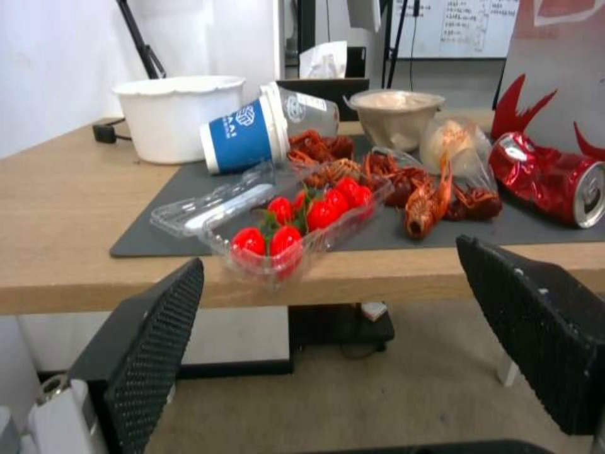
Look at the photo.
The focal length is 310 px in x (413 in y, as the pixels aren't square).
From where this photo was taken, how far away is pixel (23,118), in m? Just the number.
0.808
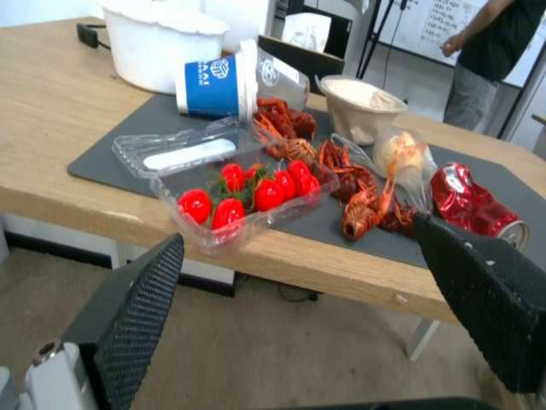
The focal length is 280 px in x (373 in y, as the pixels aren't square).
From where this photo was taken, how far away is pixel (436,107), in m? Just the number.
2.899
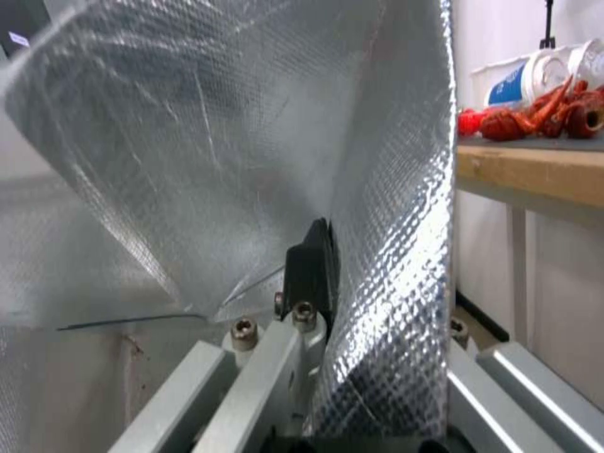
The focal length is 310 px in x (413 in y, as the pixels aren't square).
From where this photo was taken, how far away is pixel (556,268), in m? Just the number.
1.000
